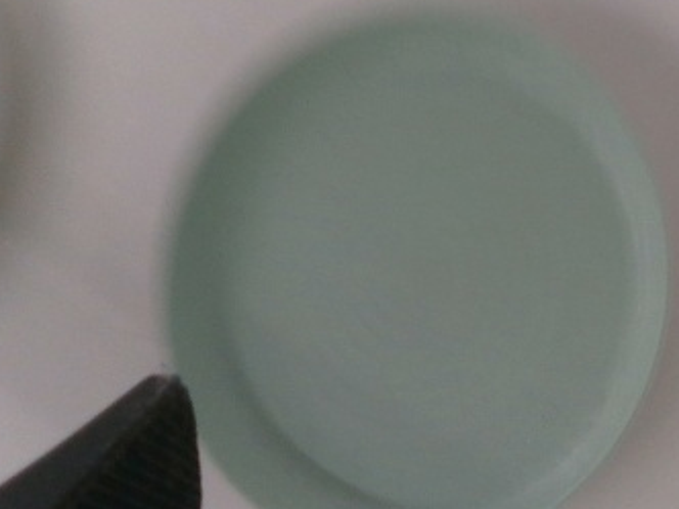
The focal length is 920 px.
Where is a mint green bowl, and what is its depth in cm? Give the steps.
Pixel: (424, 281)
Edges: (168, 285), (665, 285)
Span in pixels = 665 - 168 = 497 px
True span ≈ 19.2 cm
Depth = focal length · true span / span in pixels = 920 · 19.2 / 497 = 35.5 cm
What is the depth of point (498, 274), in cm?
34.4
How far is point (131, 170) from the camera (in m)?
0.414
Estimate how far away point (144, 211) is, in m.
0.407
